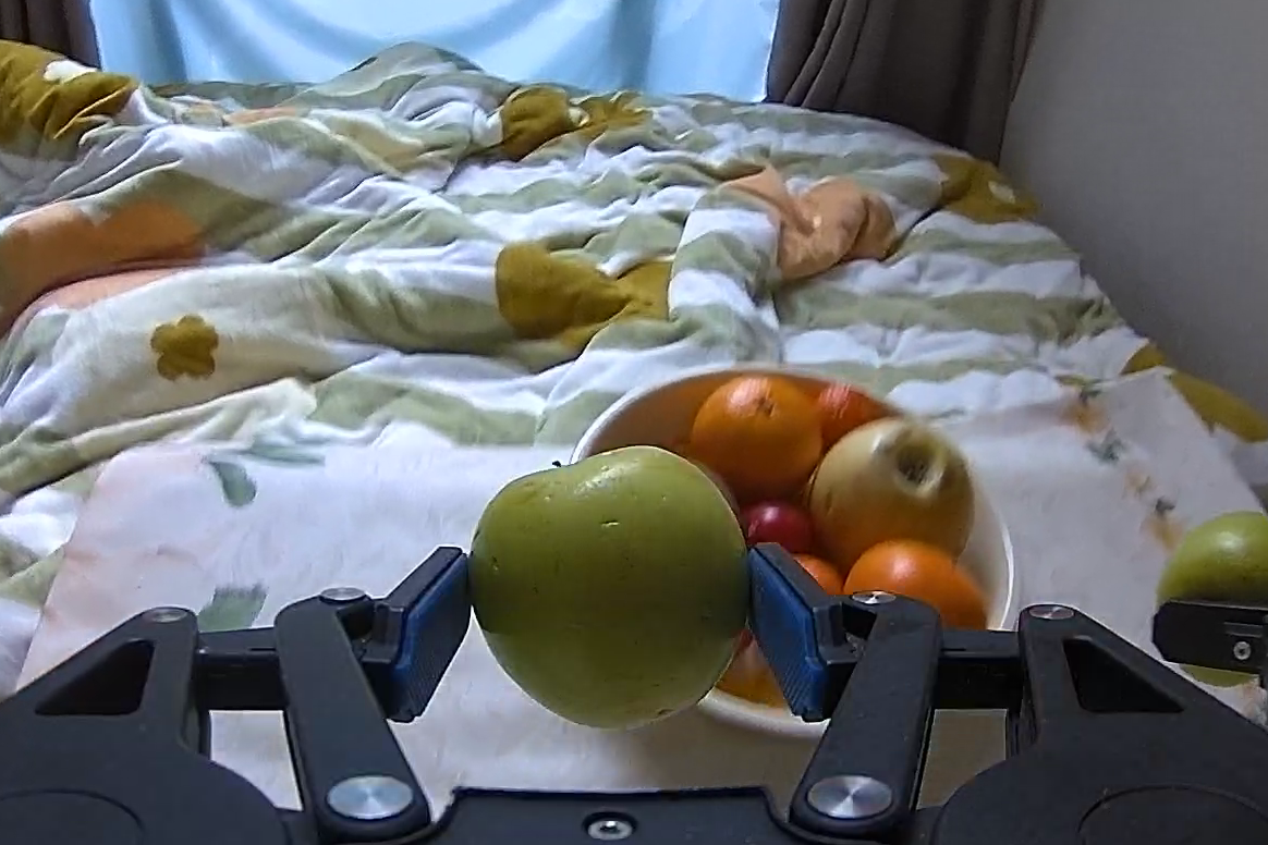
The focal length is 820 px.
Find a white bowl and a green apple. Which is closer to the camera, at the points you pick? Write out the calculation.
White bowl: at (660, 412), depth ≈ 37.7 cm
Green apple: at (606, 564), depth ≈ 12.8 cm
Compare the depths: 12.8 < 37.7
Closer: green apple
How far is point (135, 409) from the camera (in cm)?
61.8
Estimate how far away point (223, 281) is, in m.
0.702
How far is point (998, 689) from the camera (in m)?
0.092
